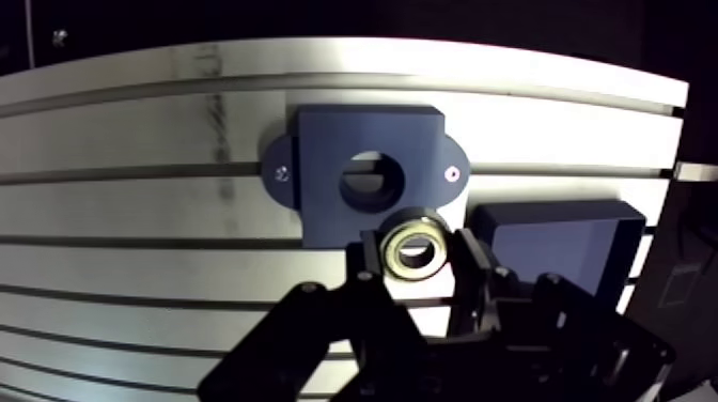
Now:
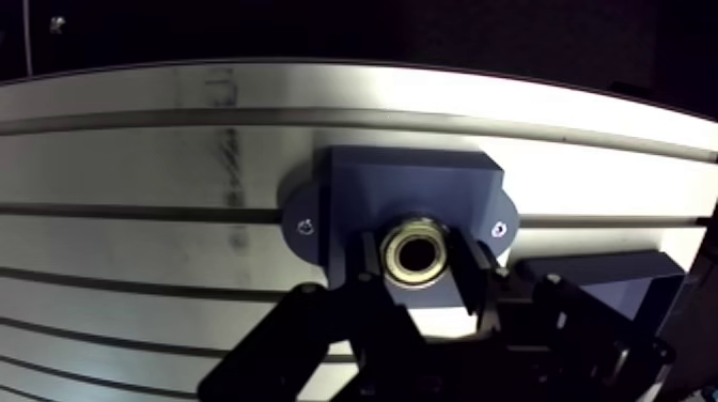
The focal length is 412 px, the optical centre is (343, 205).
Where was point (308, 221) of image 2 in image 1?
[283, 168]
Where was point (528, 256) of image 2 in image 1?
[485, 202]
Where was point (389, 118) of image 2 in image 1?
[351, 79]
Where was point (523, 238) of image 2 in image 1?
[478, 185]
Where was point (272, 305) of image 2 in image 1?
[258, 252]
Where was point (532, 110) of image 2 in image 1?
[477, 68]
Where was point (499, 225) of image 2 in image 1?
[452, 170]
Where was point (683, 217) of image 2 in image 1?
[644, 169]
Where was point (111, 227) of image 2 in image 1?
[116, 187]
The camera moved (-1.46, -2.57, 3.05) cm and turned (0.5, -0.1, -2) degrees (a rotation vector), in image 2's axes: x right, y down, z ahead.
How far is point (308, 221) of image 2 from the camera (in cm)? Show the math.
Same point in image 1: (283, 168)
Lens distortion: small
With the camera's turn undone = (283, 168) rotated by (-0.5, 0.1, 2) degrees = (285, 170)
Disparity in y = 170 - 221 = -51 px
Pixels from centre = 170 - 205 = -35 px
Depth = (focal length * move down - pixels from centre * move ahead) / disparity = (412 * (-2.57) - (-35) * 3.05) / (-51) = (-1058.84 - (-106.75)) / (-51) = -952.09 / (-51) = 18.7 cm
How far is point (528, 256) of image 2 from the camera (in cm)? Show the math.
Same point in image 1: (485, 202)
Lens distortion: too large to triangulate
Depth by eye ~ 21.8 cm
